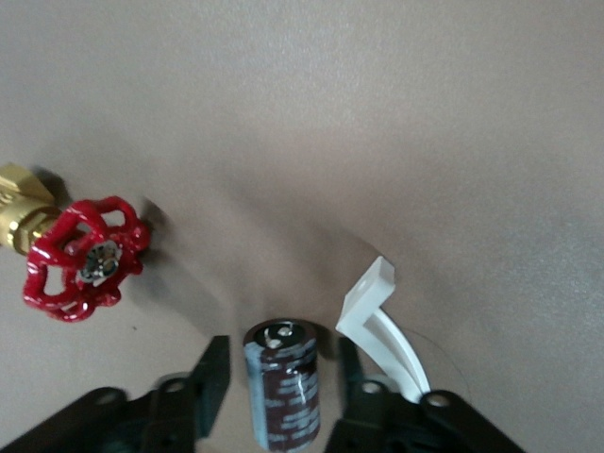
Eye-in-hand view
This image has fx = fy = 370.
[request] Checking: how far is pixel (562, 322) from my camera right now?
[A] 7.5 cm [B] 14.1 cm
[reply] [B]
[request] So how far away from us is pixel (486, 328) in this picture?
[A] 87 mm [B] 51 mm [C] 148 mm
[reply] [C]
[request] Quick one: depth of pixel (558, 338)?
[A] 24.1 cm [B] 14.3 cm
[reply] [B]
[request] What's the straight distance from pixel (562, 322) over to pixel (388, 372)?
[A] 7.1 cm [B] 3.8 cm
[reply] [A]
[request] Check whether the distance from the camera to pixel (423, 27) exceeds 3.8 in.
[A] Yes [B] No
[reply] [A]
